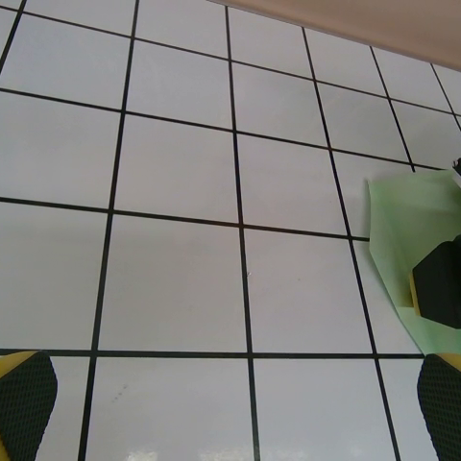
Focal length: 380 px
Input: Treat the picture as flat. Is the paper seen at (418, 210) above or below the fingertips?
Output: above
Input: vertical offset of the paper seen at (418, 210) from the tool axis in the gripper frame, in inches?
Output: 2.9 in down
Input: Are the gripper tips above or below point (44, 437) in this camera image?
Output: above
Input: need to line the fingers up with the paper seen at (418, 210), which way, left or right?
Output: right
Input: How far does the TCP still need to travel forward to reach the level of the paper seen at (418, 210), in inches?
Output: 10.8 in
